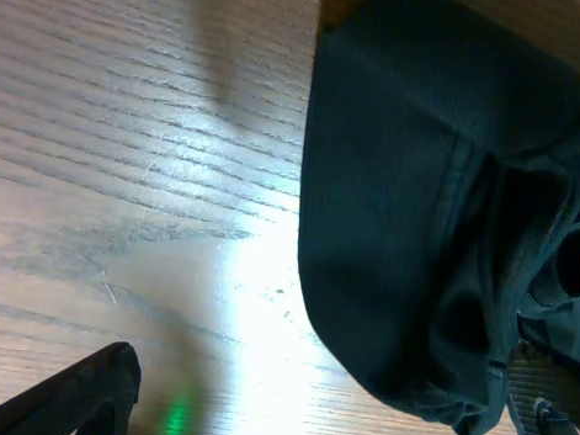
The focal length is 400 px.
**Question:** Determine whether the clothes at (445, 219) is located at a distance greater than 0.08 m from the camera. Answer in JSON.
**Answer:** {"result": true}

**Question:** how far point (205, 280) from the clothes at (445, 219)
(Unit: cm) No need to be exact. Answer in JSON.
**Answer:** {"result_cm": 11}

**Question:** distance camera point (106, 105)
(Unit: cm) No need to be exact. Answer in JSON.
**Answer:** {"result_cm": 15}

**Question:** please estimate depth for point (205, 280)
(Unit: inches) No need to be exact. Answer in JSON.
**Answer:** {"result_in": 8}

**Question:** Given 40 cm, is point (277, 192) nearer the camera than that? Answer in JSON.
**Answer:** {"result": true}

